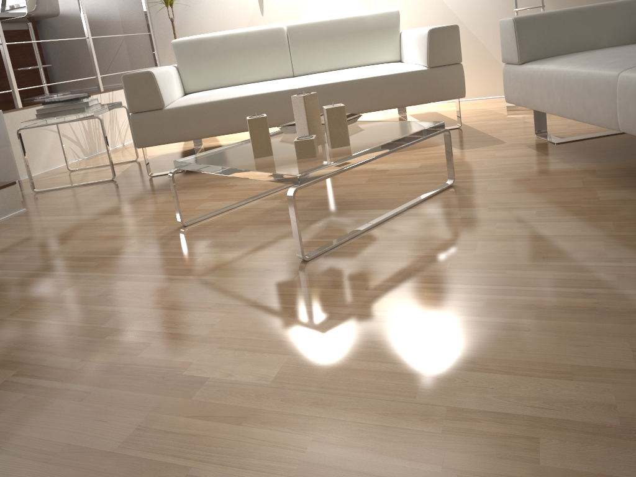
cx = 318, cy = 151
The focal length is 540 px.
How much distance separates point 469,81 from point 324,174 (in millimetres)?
2724

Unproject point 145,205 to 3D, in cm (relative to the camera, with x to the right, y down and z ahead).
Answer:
(-77, 24, 242)

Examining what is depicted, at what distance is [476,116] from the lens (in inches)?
132

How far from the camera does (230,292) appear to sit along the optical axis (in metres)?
1.43

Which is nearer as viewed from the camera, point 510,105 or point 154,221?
point 154,221

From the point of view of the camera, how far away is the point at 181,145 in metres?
3.97

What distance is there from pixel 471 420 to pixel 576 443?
0.15 m

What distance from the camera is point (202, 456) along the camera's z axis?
2.81 feet

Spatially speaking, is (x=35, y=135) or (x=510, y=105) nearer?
(x=510, y=105)

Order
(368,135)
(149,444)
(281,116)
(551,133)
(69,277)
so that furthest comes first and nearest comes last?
1. (281,116)
2. (551,133)
3. (368,135)
4. (69,277)
5. (149,444)

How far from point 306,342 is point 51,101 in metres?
2.53

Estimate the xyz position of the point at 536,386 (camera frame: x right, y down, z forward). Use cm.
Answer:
(36, 39, 90)

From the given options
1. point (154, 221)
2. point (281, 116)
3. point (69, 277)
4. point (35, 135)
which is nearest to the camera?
point (69, 277)

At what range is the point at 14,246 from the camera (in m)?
2.10

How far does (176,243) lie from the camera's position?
1869mm

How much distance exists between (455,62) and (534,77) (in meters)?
0.70

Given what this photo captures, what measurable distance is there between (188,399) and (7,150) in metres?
2.62

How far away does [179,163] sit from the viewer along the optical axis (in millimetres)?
1985

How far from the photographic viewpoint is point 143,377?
1097 millimetres

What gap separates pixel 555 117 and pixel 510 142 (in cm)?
59

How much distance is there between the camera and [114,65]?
5.10m

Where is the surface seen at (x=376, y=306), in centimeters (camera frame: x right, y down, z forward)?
(13, 35, 124)

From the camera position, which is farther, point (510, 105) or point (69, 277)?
point (510, 105)
